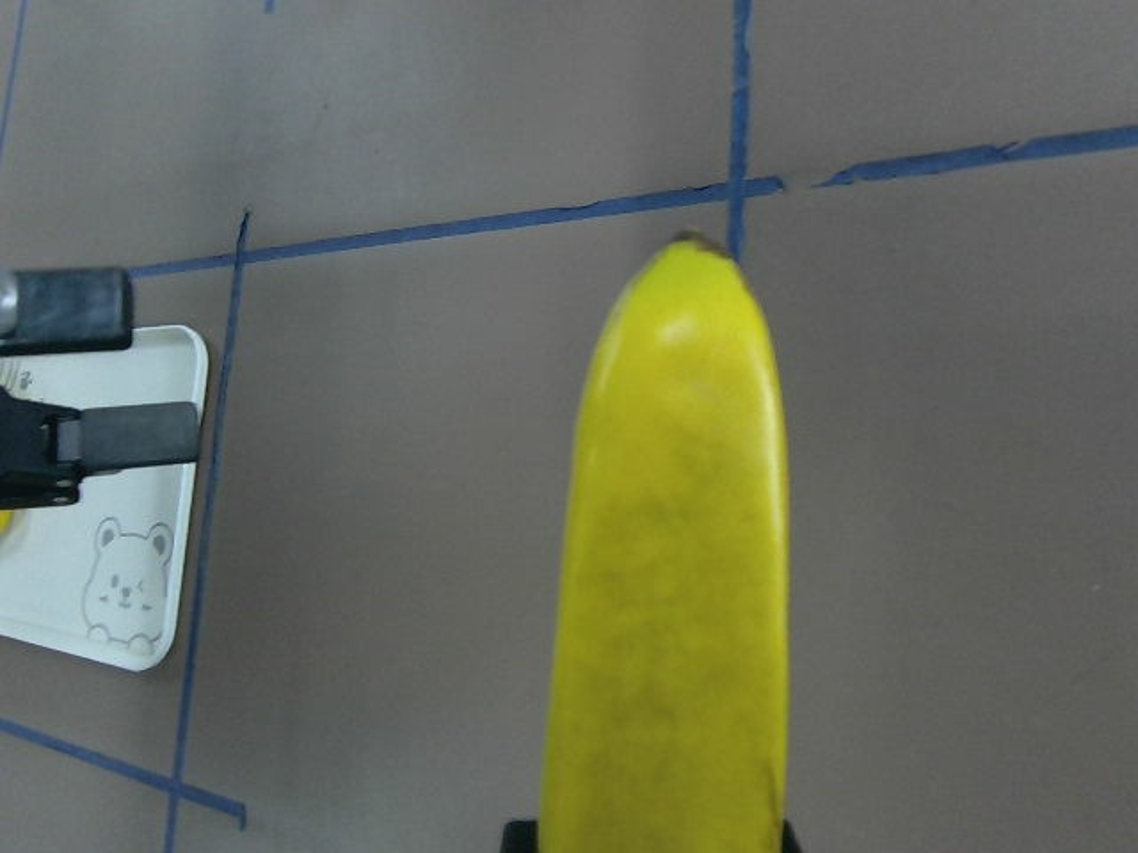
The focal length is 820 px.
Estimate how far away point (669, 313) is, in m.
0.134
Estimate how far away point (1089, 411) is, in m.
0.352
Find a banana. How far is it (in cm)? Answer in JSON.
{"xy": [665, 733], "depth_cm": 11.9}
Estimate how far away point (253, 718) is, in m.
0.568
